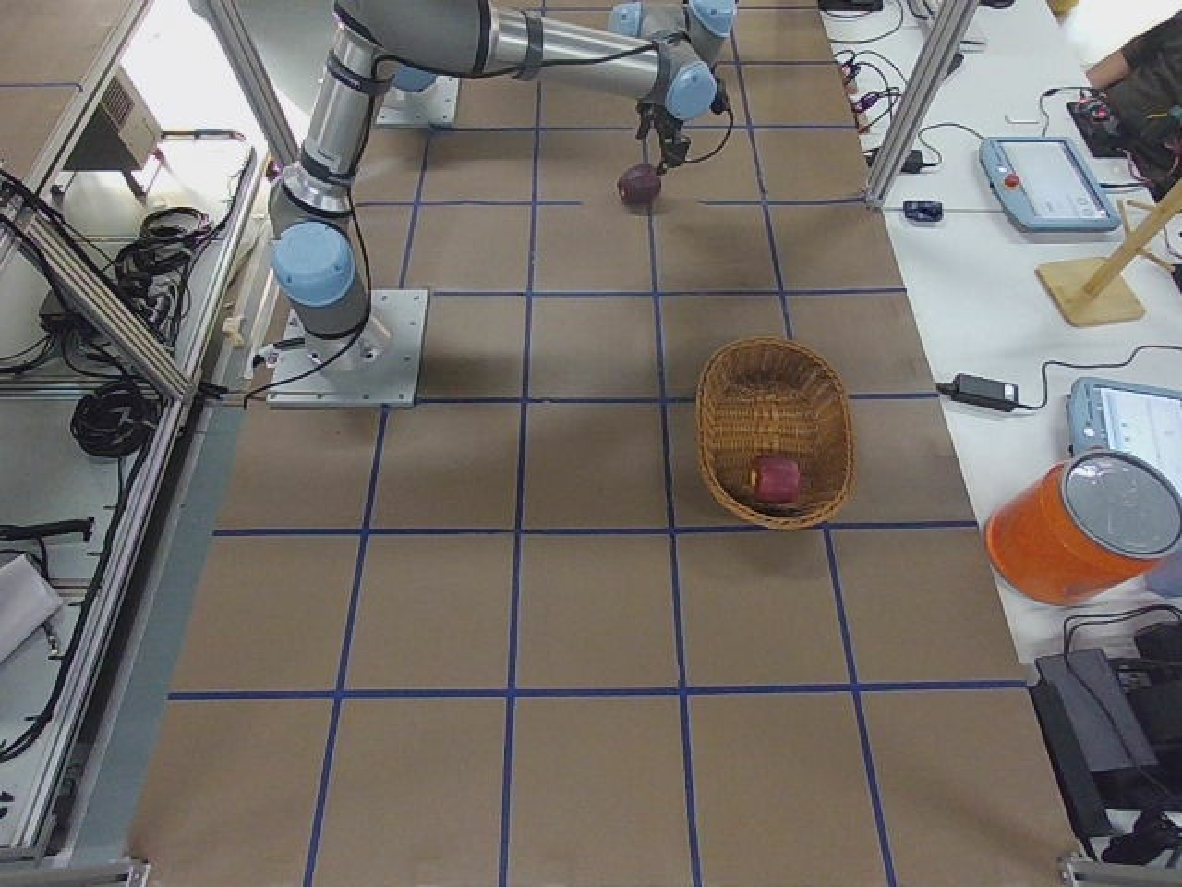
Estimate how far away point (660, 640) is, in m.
0.977
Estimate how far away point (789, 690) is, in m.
0.944
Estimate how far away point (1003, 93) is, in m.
1.716
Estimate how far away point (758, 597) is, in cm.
100.6
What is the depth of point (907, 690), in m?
0.942
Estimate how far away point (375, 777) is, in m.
0.894
